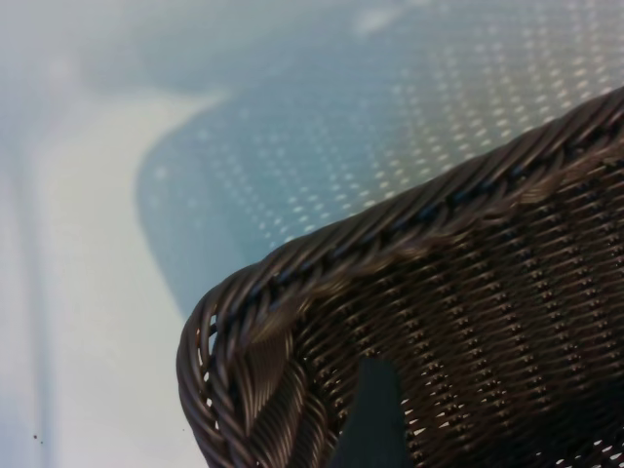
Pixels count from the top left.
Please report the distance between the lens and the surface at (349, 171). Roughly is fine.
around 215 mm
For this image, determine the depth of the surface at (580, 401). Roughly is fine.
around 221 mm
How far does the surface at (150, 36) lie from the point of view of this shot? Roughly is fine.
around 205 mm
